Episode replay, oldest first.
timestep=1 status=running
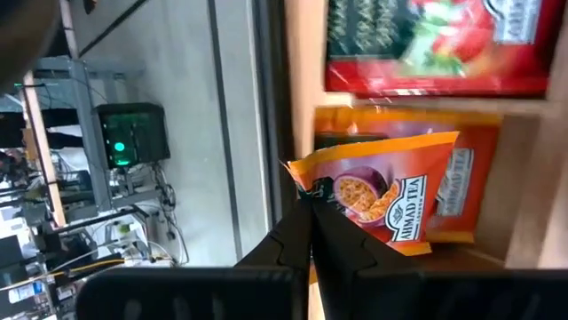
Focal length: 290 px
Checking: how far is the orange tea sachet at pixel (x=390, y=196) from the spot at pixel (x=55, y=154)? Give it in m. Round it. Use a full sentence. A straight line from the orange tea sachet at pixel (x=390, y=196) to the spot at pixel (x=55, y=154) would be 2.9 m long.
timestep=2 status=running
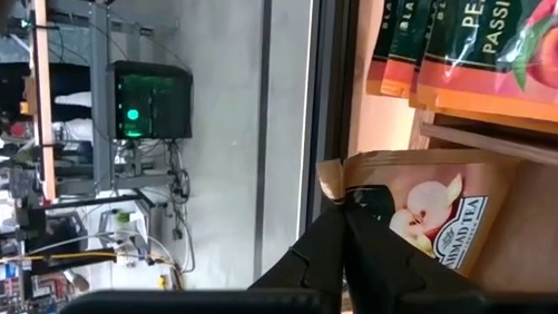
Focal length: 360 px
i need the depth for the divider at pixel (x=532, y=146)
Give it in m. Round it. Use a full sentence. The distance between the lens and the divider at pixel (x=532, y=146) is 0.1 m.
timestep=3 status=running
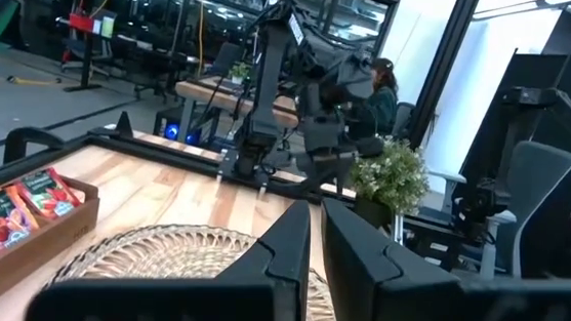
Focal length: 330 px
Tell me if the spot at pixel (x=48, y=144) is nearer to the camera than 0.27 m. No
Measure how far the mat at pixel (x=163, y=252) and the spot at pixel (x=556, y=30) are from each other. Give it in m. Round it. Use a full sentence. Measured in 3D, the distance from the mat at pixel (x=163, y=252) to the spot at pixel (x=556, y=30) is 4.1 m.
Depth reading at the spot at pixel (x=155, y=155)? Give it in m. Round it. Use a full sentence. Relative to the camera, the spot at pixel (x=155, y=155) sits at a depth of 0.8 m.
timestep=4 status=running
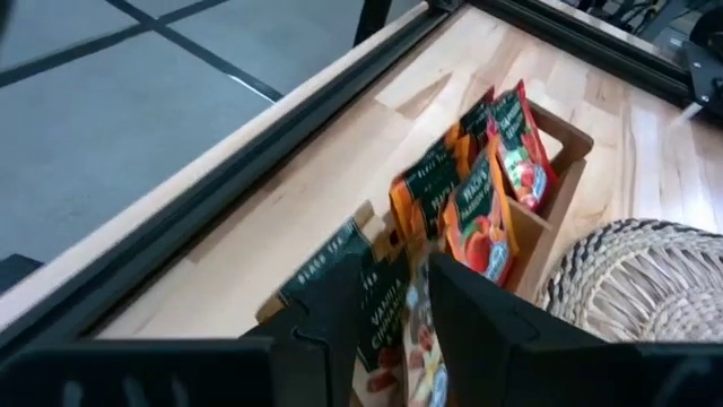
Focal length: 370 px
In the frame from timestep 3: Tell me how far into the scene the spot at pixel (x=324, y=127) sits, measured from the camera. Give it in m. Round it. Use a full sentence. Along the camera's viewing axis, the spot at pixel (x=324, y=127) is 0.5 m out.
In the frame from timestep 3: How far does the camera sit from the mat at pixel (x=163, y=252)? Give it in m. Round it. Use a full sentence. The distance from the camera to the mat at pixel (x=163, y=252) is 0.5 m.
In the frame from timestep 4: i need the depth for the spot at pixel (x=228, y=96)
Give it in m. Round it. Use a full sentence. The z-distance from the camera to the spot at pixel (x=228, y=96) is 1.5 m.
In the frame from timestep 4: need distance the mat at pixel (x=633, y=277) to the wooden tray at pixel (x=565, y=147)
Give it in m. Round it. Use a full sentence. The mat at pixel (x=633, y=277) and the wooden tray at pixel (x=565, y=147) are 0.1 m apart.
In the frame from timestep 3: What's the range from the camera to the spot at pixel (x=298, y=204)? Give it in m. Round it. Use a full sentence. Measured from the camera, the spot at pixel (x=298, y=204) is 0.1 m away.
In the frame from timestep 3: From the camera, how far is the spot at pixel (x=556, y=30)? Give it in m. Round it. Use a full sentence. The camera sees the spot at pixel (x=556, y=30) at a depth of 3.1 m.
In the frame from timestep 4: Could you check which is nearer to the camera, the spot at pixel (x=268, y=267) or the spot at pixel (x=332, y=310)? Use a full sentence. Between the spot at pixel (x=268, y=267) and the spot at pixel (x=332, y=310), the one more in the foreground is the spot at pixel (x=332, y=310).
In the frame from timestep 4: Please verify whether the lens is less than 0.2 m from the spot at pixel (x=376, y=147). No
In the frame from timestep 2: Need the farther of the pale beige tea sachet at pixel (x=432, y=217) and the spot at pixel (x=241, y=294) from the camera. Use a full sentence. For the pale beige tea sachet at pixel (x=432, y=217) versus the spot at pixel (x=241, y=294), the deeper object is the pale beige tea sachet at pixel (x=432, y=217).
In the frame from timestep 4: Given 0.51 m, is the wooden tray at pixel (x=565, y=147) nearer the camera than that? Yes
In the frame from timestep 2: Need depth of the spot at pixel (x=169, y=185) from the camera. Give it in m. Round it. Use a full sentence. The estimated depth of the spot at pixel (x=169, y=185) from the camera is 2.8 m.
